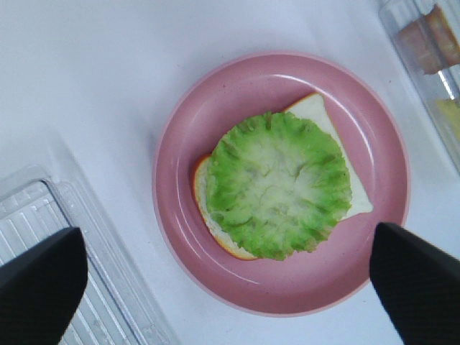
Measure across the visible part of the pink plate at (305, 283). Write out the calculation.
Actual size: about 20.8 cm
Edges: (211, 293), (346, 71)
Size in pixels = sqrt((346 - 211)^2 + (293 - 71)^2) = 260 px
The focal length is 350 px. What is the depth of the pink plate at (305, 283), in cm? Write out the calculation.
Depth = focal length * actual size / size in pixels = 350 * 20.8 / 260 = 28.0 cm
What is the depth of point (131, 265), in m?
0.301
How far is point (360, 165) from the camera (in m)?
0.308
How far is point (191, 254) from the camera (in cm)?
28.9
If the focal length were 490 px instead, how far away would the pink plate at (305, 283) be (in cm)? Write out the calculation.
Depth = focal length * actual size / size in pixels = 490 * 20.8 / 260 = 39.2 cm
